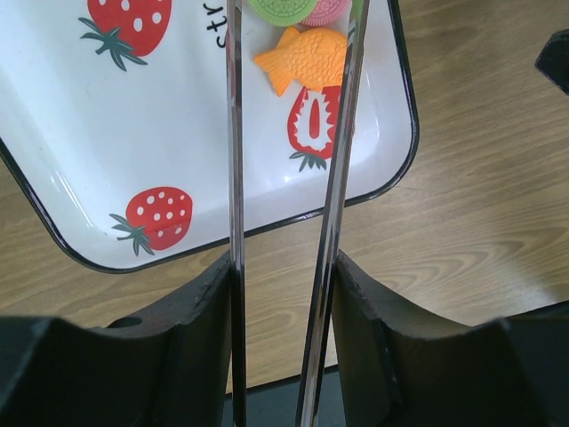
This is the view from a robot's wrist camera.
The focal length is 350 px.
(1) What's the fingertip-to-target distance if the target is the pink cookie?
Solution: 14.9 cm
